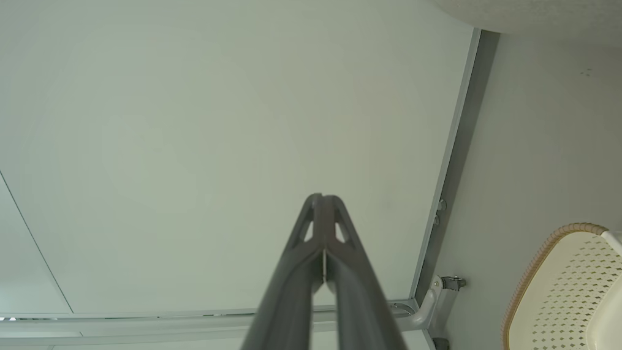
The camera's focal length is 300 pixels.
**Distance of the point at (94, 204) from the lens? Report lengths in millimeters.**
810 mm.

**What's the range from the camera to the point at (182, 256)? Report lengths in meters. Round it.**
0.91 m.

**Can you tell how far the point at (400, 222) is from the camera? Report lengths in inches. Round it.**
Estimated at 35 in.

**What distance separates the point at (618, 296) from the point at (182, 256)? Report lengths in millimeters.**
Somewhere around 979 mm.

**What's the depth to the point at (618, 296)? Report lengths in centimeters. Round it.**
It's 41 cm away.

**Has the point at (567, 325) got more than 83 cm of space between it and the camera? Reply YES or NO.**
NO

